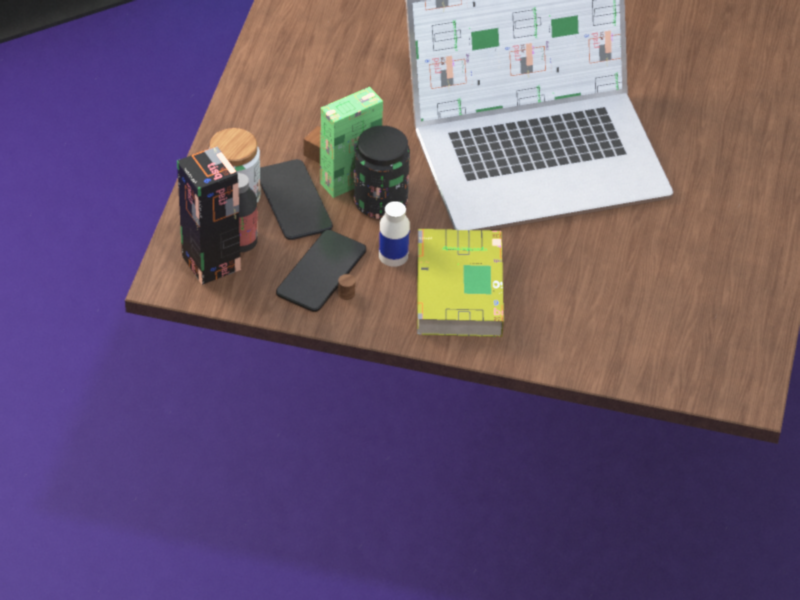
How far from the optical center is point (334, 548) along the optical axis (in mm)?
4271

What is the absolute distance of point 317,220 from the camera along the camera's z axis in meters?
3.830

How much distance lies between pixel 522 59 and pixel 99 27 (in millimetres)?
1453

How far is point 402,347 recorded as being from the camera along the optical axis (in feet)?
12.043

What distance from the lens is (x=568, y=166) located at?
12.861ft

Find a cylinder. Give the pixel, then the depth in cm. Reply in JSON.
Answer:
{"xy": [346, 287], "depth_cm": 371.1}

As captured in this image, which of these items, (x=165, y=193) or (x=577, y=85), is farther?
(x=165, y=193)

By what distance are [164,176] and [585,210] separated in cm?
125.7

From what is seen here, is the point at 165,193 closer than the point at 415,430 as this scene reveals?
No

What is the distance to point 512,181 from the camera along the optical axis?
389.4 centimetres

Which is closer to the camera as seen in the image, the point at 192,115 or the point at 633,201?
the point at 633,201

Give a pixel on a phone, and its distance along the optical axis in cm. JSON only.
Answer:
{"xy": [321, 270], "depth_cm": 375.9}

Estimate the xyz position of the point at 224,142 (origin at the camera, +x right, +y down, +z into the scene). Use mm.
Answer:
(-267, -239, 3787)

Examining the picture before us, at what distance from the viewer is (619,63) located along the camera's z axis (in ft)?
13.162

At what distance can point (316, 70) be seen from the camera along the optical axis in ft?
13.357

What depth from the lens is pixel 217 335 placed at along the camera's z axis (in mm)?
4591

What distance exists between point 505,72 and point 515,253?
33.3 centimetres

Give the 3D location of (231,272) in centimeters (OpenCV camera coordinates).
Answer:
(-25.4, -4.1, 375.9)

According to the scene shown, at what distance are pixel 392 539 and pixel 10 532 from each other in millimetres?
655
